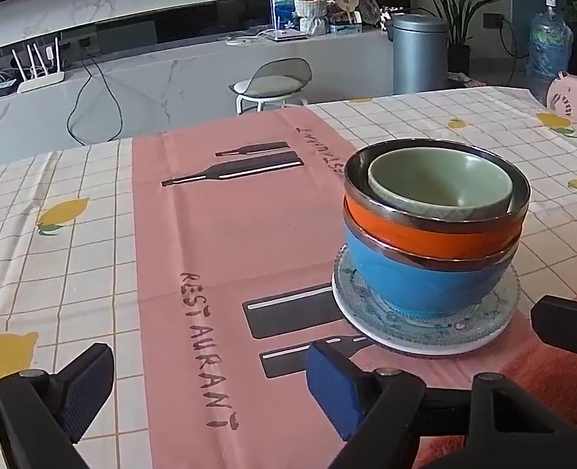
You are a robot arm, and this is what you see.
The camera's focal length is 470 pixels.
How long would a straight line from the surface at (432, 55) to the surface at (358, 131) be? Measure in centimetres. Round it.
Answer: 133 centimeters
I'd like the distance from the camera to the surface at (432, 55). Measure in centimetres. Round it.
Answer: 175 centimeters
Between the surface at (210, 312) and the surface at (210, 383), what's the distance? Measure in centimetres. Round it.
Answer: 7 centimeters
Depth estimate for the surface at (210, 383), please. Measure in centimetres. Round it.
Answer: 30 centimeters
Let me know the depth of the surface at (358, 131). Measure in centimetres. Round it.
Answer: 66 centimeters
